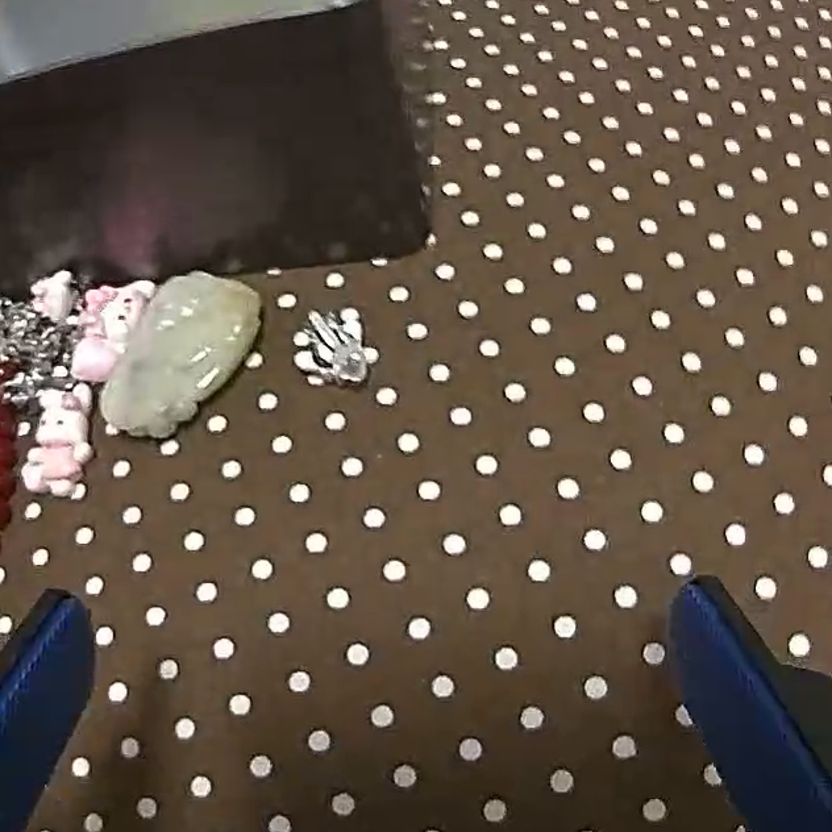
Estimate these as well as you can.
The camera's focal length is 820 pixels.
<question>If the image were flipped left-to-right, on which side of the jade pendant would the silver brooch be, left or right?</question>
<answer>left</answer>
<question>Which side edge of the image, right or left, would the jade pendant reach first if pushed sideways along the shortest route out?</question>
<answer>left</answer>
